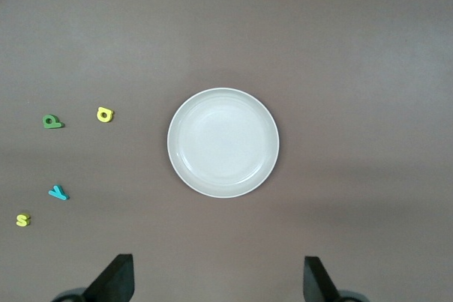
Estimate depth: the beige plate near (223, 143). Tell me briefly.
536 mm, roughly.
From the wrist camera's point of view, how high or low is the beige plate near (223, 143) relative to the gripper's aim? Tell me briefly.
The beige plate near (223, 143) is 41 mm up.
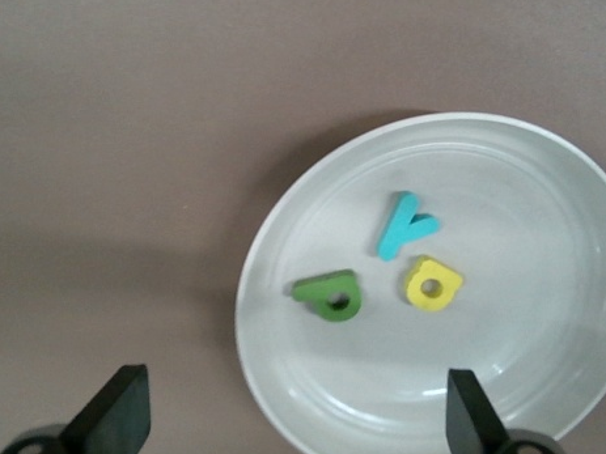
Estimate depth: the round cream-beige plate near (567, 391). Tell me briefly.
270 mm, roughly.
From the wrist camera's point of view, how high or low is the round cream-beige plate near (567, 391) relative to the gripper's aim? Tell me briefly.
The round cream-beige plate near (567, 391) is 58 mm down.
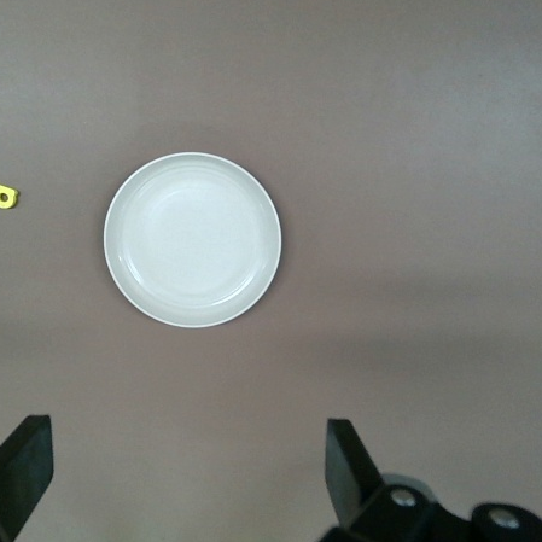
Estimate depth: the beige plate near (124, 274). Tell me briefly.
541 mm, roughly.
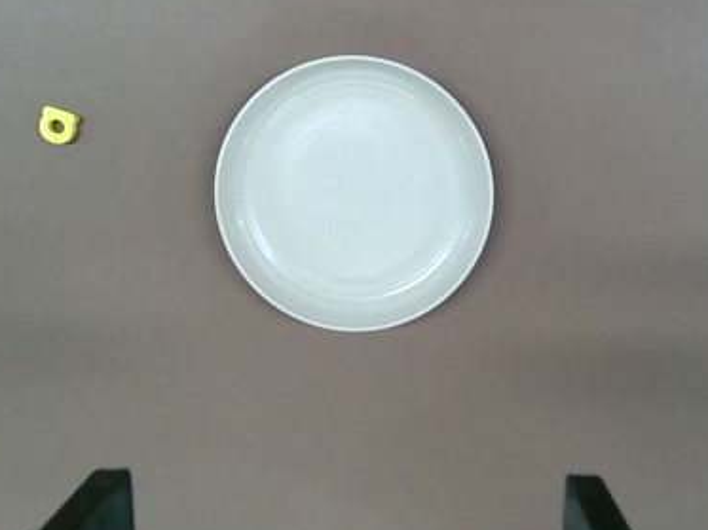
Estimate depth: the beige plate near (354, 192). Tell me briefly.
543 mm, roughly.
